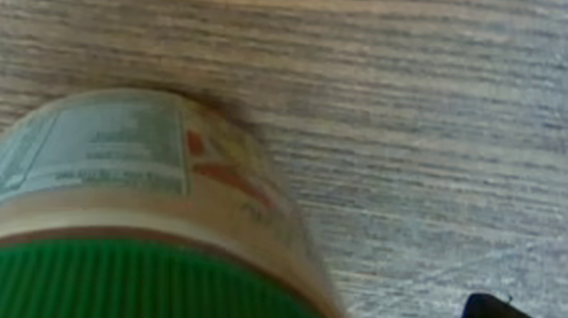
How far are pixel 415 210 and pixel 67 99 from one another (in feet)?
0.24

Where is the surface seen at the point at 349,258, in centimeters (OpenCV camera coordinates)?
(1.3, 2.0, 14.3)

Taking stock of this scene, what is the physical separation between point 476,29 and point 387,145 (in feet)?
0.09

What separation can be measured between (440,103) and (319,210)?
31 mm

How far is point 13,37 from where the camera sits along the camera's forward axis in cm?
11.4

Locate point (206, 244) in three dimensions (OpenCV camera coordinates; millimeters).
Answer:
(-8, 9, 67)

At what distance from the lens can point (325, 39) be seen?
0.410 ft

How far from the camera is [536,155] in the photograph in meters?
0.14

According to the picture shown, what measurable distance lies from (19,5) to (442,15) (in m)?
0.08

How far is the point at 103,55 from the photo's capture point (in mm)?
119

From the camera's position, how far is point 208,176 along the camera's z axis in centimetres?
8.4

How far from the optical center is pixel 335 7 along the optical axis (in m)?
0.12

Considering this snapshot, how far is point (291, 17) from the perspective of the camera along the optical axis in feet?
0.40

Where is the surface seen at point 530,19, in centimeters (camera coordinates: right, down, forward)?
(4.5, -2.7, 13.1)

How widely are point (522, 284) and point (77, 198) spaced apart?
111 mm

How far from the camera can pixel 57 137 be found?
0.293 ft

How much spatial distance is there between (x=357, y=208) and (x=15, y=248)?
0.09m

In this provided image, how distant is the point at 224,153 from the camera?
0.10 meters
